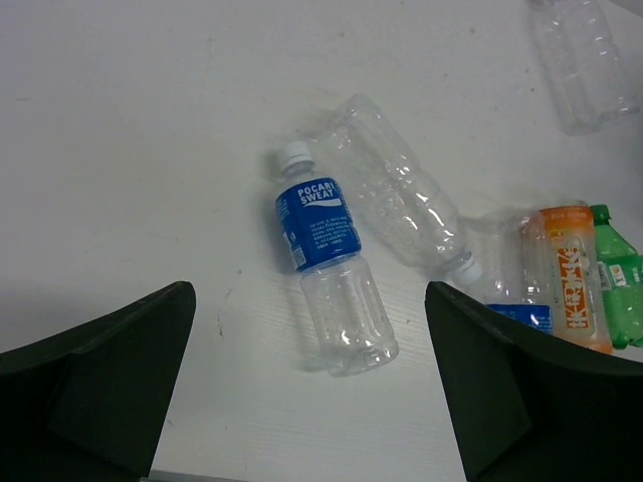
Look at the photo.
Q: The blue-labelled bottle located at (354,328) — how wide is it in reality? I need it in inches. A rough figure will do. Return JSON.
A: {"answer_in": 2}
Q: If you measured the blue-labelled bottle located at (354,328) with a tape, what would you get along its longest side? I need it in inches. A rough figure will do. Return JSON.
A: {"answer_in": 9}
